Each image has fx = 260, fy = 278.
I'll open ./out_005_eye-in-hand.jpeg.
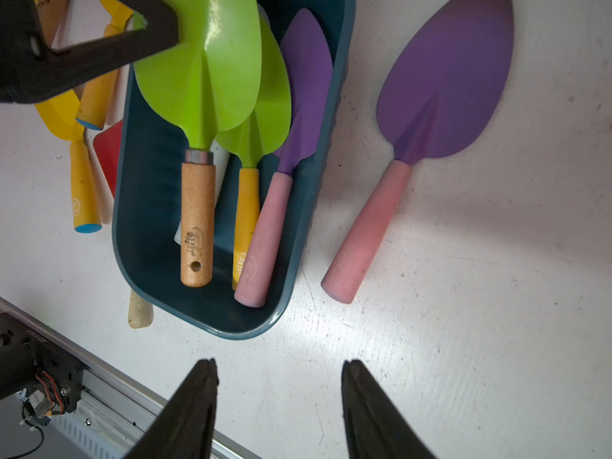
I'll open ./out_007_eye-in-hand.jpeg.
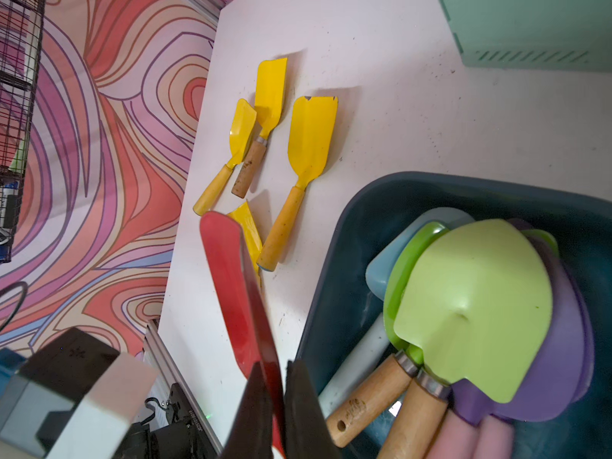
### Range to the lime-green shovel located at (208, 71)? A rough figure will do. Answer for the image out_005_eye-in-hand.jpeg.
162 millimetres or so.

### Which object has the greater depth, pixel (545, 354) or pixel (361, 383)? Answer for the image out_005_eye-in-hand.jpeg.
It would be pixel (545, 354).

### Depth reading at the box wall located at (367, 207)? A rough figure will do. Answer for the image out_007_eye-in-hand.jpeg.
The box wall located at (367, 207) sits about 204 millimetres away.

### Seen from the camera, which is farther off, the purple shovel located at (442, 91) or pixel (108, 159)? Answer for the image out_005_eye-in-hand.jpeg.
Pixel (108, 159) is further.

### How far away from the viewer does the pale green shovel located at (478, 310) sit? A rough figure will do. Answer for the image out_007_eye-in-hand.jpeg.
Looks like 168 millimetres.

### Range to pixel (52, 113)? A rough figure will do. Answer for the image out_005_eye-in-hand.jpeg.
It's about 295 millimetres away.

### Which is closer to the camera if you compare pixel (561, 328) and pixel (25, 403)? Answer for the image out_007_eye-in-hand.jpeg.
Pixel (25, 403) is closer.

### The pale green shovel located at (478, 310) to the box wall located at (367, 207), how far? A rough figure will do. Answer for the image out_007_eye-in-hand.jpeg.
Just about 93 millimetres.

